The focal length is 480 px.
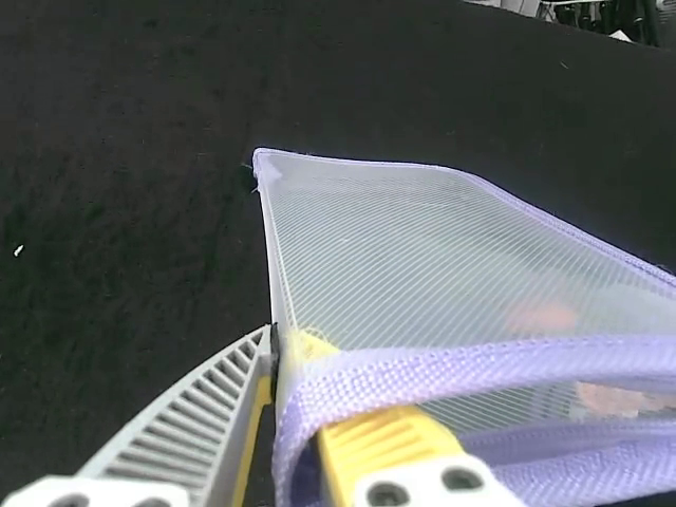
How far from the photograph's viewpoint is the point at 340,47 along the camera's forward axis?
313 millimetres

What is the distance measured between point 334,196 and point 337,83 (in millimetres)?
90

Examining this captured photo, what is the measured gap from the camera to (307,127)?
0.29 m

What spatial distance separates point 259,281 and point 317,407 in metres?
0.17

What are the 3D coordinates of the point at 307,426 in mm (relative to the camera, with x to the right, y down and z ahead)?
(-3, 33, 90)

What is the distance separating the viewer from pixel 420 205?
0.26 m

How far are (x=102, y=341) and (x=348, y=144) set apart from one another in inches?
6.75

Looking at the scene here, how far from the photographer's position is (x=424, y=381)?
0.311 ft

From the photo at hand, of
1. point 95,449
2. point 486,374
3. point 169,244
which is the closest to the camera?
point 486,374

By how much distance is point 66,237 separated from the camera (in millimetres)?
251

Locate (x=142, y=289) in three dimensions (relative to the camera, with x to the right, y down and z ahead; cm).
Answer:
(-9.3, 2.1, 24.5)

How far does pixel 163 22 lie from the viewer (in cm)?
30.6

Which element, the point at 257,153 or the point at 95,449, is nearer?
the point at 95,449

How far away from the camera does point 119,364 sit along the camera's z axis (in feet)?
0.76

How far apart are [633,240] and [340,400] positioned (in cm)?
26.8

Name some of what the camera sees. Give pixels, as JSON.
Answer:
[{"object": "purple zip band", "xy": [475, 371]}]

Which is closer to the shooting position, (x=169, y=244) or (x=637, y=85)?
(x=169, y=244)

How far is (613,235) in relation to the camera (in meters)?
0.29
